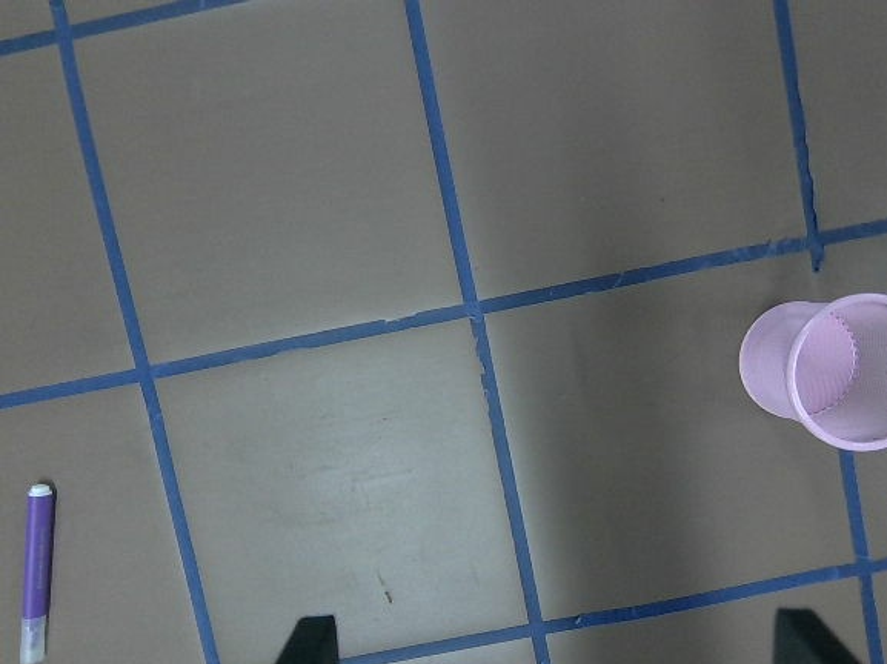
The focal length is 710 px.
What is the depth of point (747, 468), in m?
0.51
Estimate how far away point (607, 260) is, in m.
0.50
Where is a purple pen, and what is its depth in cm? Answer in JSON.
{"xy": [39, 498], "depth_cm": 51.1}
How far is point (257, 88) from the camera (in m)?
0.49
